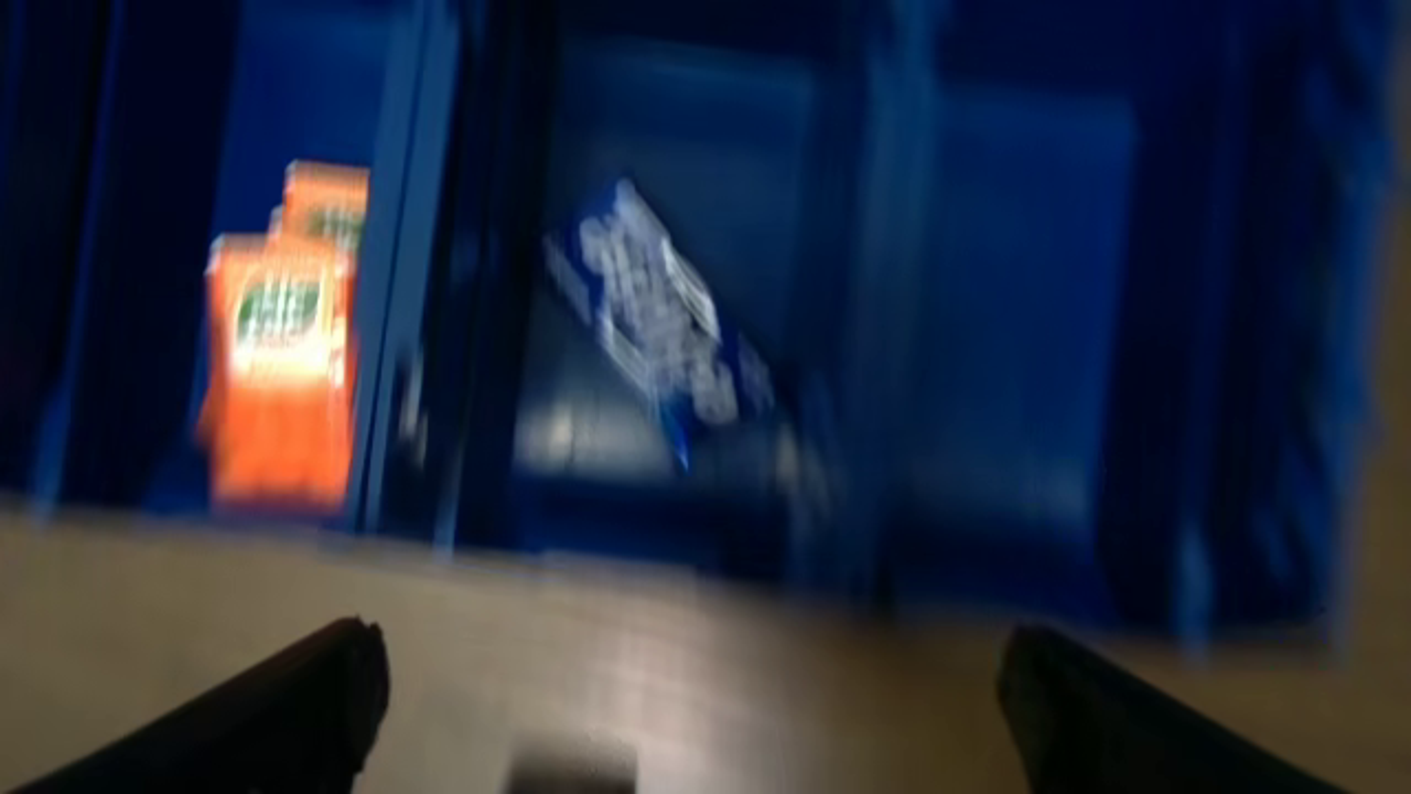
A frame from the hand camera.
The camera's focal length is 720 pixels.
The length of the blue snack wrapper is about 78 millimetres.
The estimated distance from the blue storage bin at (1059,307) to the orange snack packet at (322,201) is 224 millimetres.
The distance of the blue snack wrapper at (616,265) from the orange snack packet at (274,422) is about 100 millimetres.
